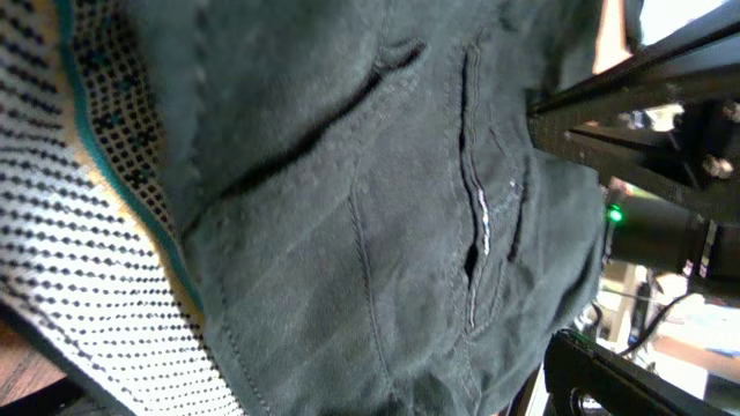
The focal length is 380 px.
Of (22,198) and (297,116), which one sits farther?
(297,116)

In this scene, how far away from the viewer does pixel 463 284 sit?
190mm

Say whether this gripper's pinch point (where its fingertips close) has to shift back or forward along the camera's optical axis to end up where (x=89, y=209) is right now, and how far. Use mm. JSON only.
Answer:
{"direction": "back", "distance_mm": 22}

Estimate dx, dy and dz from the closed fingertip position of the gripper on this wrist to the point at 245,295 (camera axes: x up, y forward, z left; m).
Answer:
(0.011, 0.006, 0.033)

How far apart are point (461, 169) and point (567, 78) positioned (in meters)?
0.101

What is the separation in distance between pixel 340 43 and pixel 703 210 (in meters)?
0.142

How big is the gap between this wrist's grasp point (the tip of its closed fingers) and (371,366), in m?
0.058

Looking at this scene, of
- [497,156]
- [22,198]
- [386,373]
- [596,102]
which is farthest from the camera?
[497,156]

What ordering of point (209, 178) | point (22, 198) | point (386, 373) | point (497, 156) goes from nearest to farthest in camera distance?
point (22, 198) < point (209, 178) < point (386, 373) < point (497, 156)

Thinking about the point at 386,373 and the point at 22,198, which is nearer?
the point at 22,198

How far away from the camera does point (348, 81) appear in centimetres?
11.7

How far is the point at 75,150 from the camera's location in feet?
0.233

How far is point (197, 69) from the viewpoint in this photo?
8.2 centimetres

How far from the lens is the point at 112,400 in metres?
0.069

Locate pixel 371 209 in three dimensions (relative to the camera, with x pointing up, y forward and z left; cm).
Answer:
(0.0, 13.6, 0.0)

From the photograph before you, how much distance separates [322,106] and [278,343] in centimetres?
7.2

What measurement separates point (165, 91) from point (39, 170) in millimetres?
27

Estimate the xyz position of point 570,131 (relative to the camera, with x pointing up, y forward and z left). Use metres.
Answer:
(0.031, 0.147, -0.078)

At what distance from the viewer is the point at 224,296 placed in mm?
96

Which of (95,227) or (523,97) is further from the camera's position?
(523,97)

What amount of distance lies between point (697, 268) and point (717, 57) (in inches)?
9.03

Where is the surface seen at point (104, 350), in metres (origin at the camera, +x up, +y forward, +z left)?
(-0.029, 0.077, 0.055)

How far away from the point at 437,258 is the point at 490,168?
5.6 centimetres

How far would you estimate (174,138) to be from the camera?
82 millimetres

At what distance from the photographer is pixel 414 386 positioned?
17.4cm

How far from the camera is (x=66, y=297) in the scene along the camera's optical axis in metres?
0.072

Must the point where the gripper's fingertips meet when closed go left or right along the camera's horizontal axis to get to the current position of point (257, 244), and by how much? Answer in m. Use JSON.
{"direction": "left", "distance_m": 0.029}
